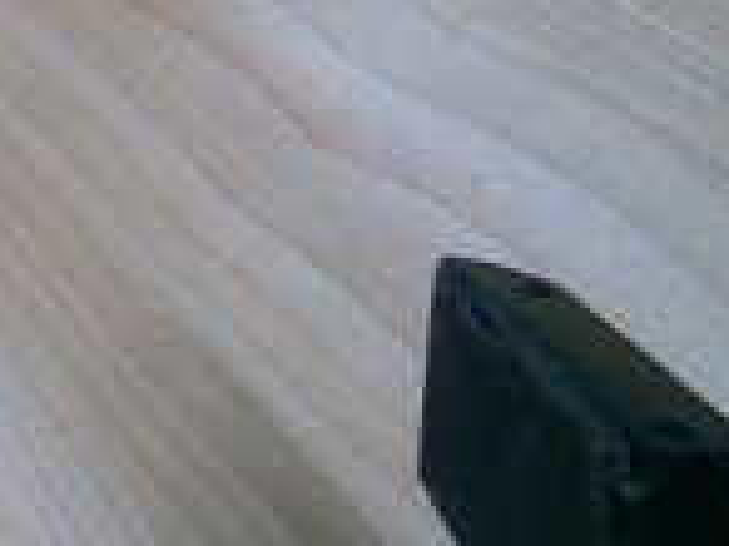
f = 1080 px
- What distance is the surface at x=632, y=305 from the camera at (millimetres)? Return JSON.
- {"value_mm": 154}
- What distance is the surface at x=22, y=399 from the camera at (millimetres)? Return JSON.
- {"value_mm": 154}
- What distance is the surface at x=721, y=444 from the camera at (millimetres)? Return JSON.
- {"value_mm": 75}
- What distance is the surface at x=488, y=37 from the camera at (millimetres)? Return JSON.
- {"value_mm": 176}
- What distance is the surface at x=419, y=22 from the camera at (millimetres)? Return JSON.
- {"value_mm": 178}
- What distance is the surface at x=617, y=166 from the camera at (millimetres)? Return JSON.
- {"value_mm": 164}
